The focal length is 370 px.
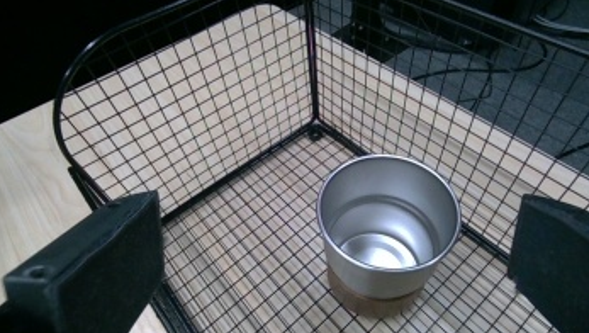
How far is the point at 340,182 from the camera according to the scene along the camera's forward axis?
0.231 metres

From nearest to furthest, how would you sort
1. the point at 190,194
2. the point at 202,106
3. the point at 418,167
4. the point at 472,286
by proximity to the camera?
the point at 418,167 → the point at 472,286 → the point at 190,194 → the point at 202,106

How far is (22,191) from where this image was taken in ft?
1.182

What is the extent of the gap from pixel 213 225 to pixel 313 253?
9.0 cm

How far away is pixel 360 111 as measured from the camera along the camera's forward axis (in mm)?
384

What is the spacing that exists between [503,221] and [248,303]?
8.18 inches

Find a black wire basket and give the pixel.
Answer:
(194,101)

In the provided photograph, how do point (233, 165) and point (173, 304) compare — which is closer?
point (173, 304)

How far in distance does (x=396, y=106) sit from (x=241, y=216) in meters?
0.195

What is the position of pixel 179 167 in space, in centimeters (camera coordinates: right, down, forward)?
(-11.3, 0.1, 36.3)

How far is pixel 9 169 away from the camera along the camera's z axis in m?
0.381

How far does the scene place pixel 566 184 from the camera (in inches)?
11.92

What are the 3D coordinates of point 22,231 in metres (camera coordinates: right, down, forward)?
(-0.243, 0.059, 0.328)

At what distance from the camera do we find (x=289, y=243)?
29.5 cm

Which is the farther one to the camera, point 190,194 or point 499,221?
point 190,194

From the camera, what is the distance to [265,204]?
32.2cm

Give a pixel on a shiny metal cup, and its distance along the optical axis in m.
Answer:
(387, 228), 0.274 m

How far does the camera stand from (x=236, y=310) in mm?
264

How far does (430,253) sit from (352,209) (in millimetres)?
59
